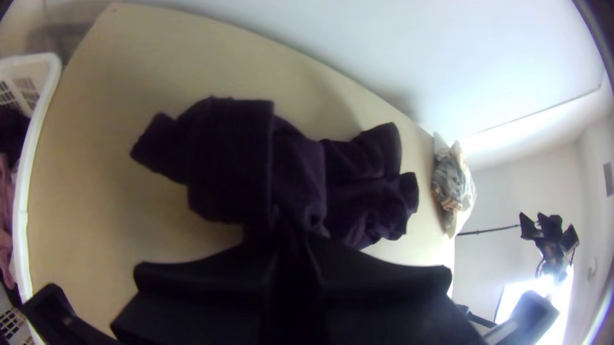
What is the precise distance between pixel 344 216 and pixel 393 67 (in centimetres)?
53.8

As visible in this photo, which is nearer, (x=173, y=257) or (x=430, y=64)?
(x=173, y=257)

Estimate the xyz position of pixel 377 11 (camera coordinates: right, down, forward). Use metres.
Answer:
(0.204, -0.396, 0.388)

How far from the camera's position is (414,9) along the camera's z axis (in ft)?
1.159

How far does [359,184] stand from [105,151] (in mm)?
373

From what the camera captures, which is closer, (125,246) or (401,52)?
(125,246)

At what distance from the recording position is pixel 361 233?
0.349 meters

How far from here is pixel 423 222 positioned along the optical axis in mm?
563

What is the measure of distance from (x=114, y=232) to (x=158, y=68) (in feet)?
0.761

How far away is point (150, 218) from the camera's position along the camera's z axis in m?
0.216

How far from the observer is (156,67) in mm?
249

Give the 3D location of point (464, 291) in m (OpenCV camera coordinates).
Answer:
(1.537, 1.023, 1.300)

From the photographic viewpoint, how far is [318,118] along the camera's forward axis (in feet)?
1.309

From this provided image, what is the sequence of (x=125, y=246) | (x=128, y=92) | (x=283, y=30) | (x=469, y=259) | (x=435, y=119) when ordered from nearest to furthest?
(x=125, y=246)
(x=128, y=92)
(x=283, y=30)
(x=435, y=119)
(x=469, y=259)

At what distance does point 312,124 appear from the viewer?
0.386m

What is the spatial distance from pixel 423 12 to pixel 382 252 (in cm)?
58.6

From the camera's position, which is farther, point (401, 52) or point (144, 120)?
point (401, 52)

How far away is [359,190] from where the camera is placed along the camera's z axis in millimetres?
348

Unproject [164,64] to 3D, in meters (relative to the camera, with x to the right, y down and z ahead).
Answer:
(-0.189, -0.166, 0.256)

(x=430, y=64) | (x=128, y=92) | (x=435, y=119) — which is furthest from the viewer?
(x=435, y=119)

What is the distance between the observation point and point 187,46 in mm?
281

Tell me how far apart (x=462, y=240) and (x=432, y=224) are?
4.619ft

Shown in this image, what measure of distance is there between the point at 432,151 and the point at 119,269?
0.938 meters
